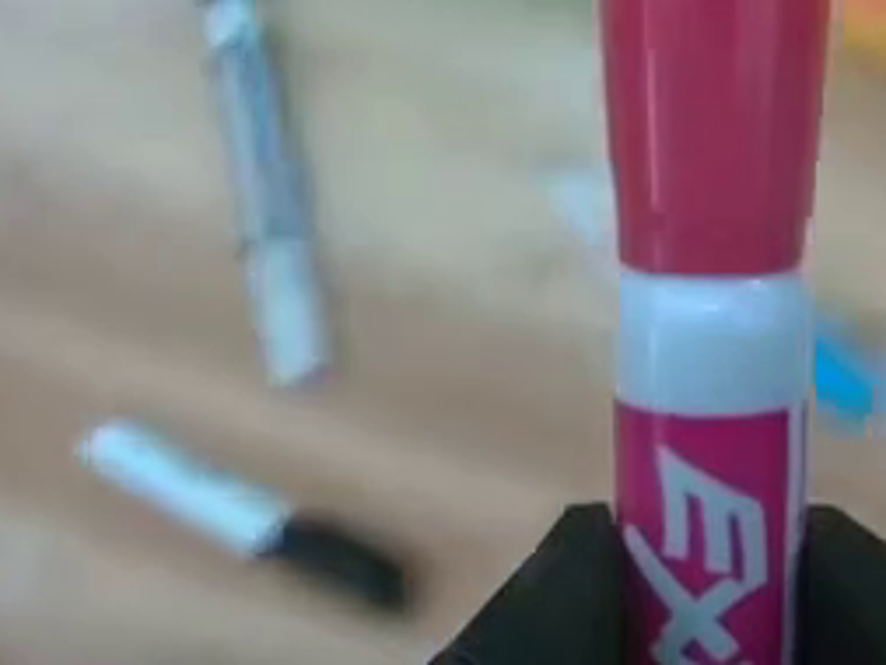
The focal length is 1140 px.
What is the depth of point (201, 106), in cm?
27.3
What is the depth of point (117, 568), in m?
0.27
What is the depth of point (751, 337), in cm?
8.7
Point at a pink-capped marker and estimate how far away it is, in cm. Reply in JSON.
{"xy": [712, 22], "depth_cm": 8.2}
